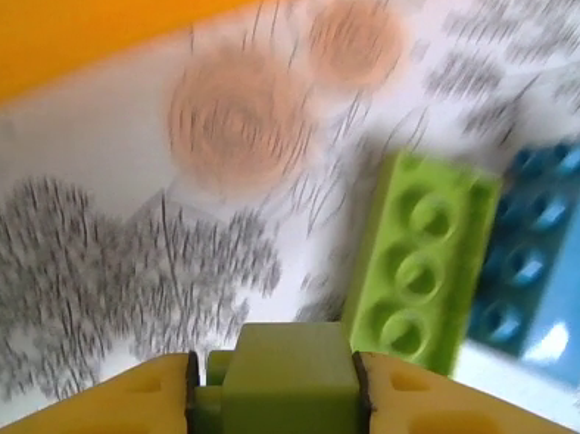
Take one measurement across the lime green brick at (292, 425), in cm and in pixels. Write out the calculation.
True span ≈ 1.8 cm
Opposite edges: (224, 425), (362, 425)
Span in the image = 362 - 224 = 138 px
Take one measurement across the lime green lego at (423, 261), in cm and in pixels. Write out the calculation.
True span ≈ 3.2 cm
Opposite edges: (361, 245), (477, 276)
Span in the image = √((477 - 361)² + (276 - 245)²) = 120 px
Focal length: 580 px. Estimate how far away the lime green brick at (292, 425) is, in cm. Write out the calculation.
Distance from the camera = focal length × true span / span in the image = 580 × 1.8 / 138 = 7.6 cm
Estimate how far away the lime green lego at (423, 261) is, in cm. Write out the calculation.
Distance from the camera = focal length × true span / span in the image = 580 × 3.2 / 120 = 15.5 cm
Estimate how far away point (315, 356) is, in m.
0.09
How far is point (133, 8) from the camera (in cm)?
11.8
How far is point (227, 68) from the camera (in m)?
0.16
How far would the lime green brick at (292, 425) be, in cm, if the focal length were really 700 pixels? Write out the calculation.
Distance from the camera = focal length × true span / span in the image = 700 × 1.8 / 138 = 9.1 cm
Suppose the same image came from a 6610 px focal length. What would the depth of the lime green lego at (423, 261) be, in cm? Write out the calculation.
Distance from the camera = focal length × true span / span in the image = 6610 × 3.2 / 120 = 176.3 cm
